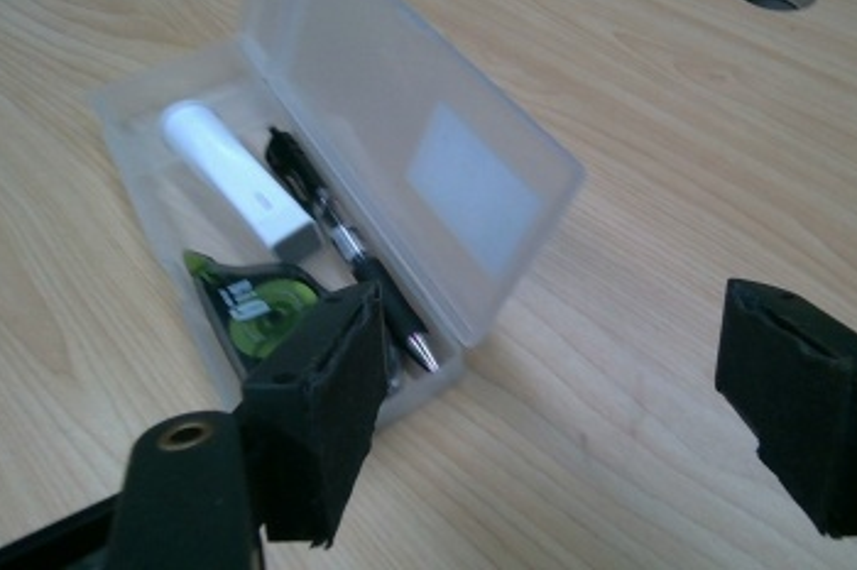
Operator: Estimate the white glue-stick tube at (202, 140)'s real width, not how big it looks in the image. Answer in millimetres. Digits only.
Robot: 20
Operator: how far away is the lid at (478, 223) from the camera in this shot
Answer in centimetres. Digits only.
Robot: 21.9
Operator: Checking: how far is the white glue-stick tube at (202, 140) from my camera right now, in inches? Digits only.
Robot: 8.8
